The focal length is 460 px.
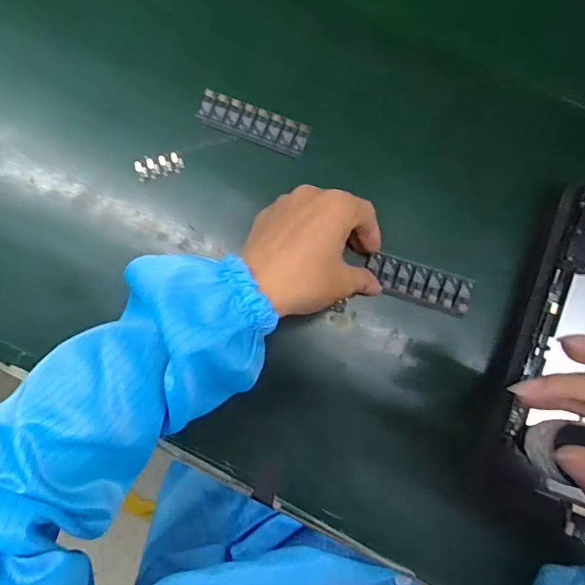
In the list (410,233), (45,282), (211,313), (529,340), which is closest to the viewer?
(211,313)

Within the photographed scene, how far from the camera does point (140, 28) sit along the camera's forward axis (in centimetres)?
44.4

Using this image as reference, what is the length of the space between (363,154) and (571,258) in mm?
195

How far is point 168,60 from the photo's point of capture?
0.45 m

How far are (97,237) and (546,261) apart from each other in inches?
13.54

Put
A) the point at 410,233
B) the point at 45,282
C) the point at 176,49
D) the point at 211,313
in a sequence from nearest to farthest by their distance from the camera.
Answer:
1. the point at 211,313
2. the point at 45,282
3. the point at 410,233
4. the point at 176,49

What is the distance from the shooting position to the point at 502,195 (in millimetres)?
360

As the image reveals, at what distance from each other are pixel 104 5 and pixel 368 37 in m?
0.25

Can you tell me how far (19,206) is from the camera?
371 millimetres

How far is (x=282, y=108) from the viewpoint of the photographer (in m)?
0.45

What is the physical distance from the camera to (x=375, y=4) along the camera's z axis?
429 mm

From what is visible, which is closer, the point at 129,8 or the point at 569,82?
the point at 569,82

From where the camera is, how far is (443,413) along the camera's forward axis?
0.36 meters

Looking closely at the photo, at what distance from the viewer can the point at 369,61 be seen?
0.43 metres

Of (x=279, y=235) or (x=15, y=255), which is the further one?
(x=15, y=255)

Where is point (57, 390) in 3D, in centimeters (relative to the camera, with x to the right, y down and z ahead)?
(-13.3, 5.5, 26.0)

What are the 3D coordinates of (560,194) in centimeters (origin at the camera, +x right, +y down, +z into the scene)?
(20.1, -7.3, 34.4)

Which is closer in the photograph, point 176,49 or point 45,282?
point 45,282

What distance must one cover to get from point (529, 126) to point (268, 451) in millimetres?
331

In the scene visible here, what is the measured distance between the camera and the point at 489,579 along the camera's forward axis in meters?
0.33

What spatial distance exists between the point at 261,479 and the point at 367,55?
1.256 ft

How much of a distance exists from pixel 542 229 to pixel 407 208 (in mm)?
107

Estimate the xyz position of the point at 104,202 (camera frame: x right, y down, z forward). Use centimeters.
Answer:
(-15.2, -7.3, 37.2)
